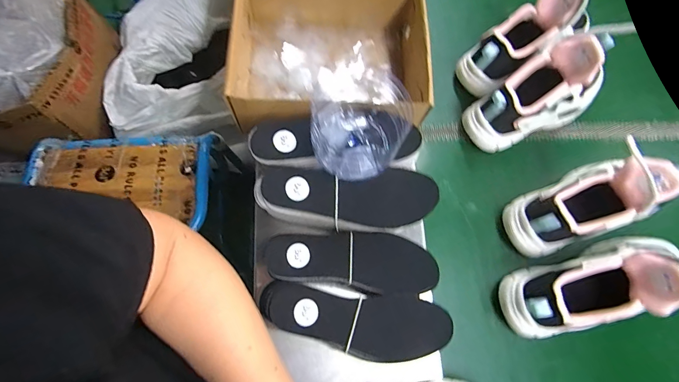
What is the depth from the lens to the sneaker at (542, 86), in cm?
54.2
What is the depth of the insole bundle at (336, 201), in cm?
43.9
